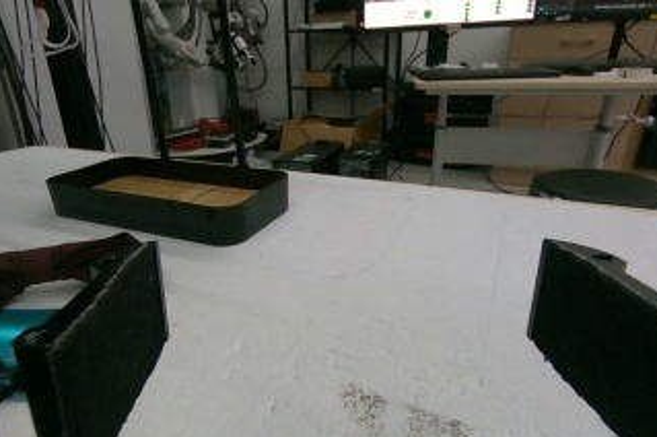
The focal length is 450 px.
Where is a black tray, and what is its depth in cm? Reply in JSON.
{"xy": [217, 225], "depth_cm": 31.6}
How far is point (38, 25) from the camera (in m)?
1.24
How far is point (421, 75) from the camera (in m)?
1.45
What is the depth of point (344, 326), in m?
0.23
